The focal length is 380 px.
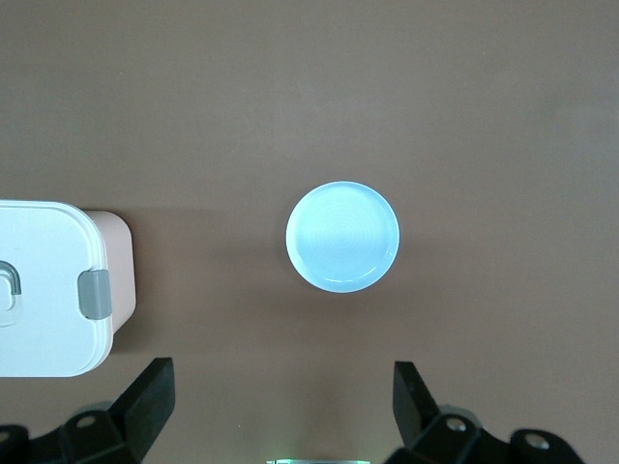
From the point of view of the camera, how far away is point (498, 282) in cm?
64.3

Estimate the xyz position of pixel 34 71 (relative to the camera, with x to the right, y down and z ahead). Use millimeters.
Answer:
(-441, -258, 589)

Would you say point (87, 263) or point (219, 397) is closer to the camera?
point (87, 263)

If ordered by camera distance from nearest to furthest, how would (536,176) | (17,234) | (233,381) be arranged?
(17,234), (536,176), (233,381)

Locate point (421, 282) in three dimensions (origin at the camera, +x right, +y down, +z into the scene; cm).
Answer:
(18.8, 8.5, 64.3)

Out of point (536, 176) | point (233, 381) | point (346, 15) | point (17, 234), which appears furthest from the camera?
point (233, 381)

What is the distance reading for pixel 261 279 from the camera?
2.115 ft

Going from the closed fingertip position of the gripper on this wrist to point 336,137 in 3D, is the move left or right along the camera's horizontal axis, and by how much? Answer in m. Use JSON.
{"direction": "right", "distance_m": 0.050}

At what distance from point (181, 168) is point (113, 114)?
0.14 metres

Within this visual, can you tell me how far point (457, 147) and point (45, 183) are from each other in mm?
683

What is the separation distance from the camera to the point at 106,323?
50.6 centimetres

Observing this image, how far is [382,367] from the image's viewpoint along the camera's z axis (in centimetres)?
67.0

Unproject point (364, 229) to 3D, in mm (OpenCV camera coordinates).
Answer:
(87, -7, 622)

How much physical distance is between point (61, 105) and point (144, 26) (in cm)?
18.6

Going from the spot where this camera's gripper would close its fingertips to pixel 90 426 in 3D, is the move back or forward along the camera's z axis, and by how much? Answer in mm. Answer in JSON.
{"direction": "back", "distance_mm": 60}

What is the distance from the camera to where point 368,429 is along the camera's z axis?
2.265ft

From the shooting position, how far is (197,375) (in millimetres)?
675

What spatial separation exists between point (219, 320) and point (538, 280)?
55.9 centimetres

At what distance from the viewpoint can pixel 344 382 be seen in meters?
0.68

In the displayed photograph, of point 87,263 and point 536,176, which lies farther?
point 536,176

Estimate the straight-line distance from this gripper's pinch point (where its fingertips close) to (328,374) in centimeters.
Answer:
54.6

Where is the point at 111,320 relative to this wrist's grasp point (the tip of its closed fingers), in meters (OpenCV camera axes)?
(-0.267, 0.061, 0.353)

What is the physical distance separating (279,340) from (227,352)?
9.5 cm

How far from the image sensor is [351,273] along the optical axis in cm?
63.5

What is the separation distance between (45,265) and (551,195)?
2.511 ft

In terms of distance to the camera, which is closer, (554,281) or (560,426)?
(554,281)

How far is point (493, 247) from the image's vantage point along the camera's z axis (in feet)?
2.08
